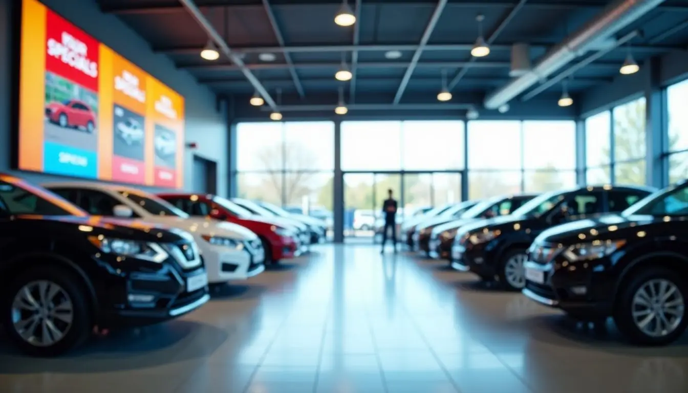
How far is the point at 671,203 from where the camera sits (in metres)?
5.26

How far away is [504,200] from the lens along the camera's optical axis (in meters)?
10.0

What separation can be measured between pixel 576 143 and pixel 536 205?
1351cm

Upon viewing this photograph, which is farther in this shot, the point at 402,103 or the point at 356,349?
the point at 402,103

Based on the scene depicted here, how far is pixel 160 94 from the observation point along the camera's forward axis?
12.8m

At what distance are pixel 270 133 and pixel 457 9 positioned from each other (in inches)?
423

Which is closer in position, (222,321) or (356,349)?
(356,349)

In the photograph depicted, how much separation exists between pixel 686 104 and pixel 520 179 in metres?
6.64

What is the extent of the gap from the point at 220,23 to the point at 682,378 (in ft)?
33.7

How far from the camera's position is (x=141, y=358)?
4223 mm

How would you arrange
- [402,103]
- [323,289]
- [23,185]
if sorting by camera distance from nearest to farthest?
1. [23,185]
2. [323,289]
3. [402,103]

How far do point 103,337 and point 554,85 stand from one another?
55.3 feet

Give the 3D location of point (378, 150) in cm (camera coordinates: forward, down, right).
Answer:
(1980, -175, 129)

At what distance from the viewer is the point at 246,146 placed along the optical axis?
1983 cm

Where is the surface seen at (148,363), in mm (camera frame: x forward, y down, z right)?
(4098, 1304, -1529)

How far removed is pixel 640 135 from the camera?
51.9ft

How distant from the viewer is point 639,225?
4668mm

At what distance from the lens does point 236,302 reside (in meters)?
6.77

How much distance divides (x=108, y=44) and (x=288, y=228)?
5.11 meters

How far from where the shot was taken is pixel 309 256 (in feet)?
45.6

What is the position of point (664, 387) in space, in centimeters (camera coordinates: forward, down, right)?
(350, 128, 214)

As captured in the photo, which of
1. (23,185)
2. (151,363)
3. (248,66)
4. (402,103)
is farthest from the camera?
(402,103)

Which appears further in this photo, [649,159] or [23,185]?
[649,159]
